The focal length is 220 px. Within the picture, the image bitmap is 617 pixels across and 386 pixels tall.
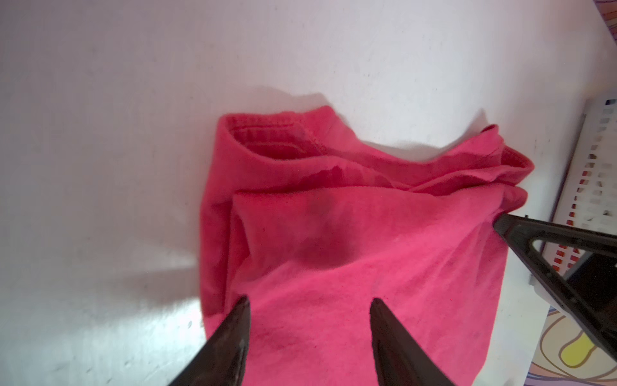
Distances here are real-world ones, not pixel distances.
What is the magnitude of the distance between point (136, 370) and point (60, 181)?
0.252 feet

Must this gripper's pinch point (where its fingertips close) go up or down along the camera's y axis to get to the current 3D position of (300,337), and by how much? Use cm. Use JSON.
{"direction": "down", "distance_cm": 2.5}

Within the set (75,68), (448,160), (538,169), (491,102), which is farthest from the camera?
(538,169)

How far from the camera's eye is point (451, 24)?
0.14 metres

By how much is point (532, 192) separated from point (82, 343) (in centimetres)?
40.4

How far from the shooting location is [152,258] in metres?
0.09

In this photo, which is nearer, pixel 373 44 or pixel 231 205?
pixel 231 205

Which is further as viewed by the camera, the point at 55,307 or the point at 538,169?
the point at 538,169

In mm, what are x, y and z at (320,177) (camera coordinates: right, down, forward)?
(5, -5, 104)

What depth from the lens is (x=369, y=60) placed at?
11.4 centimetres

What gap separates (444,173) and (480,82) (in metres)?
0.07

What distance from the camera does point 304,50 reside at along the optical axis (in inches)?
3.82

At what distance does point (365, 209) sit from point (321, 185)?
0.03m

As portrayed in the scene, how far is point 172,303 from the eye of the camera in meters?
0.09

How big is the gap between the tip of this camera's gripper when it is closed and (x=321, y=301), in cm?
2.8

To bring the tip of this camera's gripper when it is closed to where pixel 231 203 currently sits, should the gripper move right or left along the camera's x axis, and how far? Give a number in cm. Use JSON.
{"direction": "left", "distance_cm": 3.2}

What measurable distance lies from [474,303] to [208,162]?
0.24m

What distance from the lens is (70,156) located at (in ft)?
0.23

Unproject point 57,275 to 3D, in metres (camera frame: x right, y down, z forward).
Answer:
(-0.086, 0.027, 0.073)

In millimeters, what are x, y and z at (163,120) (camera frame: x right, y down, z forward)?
(-53, -24, 79)

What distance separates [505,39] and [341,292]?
220mm

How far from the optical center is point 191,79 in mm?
80

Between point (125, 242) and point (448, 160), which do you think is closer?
point (125, 242)

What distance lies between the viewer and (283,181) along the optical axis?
9.5 cm

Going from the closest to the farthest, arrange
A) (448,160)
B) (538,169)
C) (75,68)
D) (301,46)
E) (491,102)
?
(75,68) → (301,46) → (448,160) → (491,102) → (538,169)

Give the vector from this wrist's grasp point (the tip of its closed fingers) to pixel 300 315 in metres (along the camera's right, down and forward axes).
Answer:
(-0.004, 0.012, 0.021)

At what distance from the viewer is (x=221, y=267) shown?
9.4 centimetres
